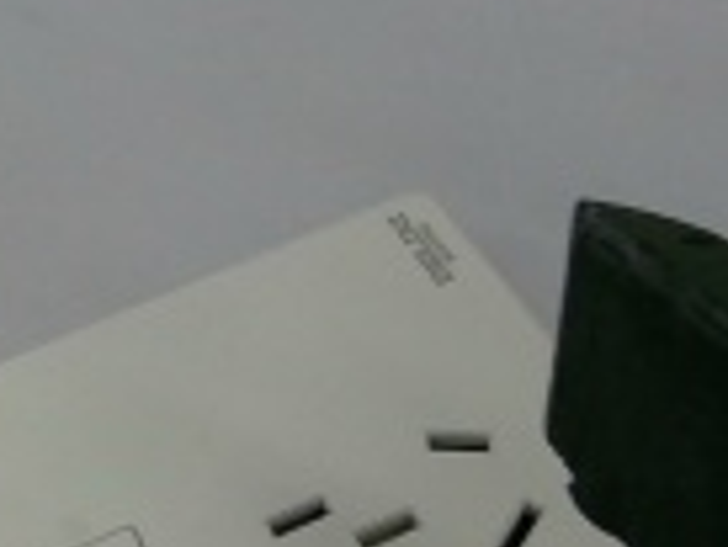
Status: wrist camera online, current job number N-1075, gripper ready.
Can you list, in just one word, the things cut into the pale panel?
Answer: Slots
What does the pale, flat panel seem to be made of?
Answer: Smooth white plastic
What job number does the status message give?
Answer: The current job number is N-1075.
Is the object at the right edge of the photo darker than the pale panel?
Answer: Yes, much darker
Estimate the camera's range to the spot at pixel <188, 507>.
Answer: Approximately 15.2 centimeters.
